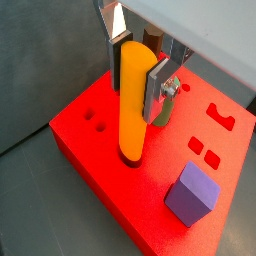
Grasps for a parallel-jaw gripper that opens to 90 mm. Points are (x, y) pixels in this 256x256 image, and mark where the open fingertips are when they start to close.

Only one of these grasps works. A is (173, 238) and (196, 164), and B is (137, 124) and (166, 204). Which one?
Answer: A

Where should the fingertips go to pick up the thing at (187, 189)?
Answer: [[160, 166], [217, 240]]

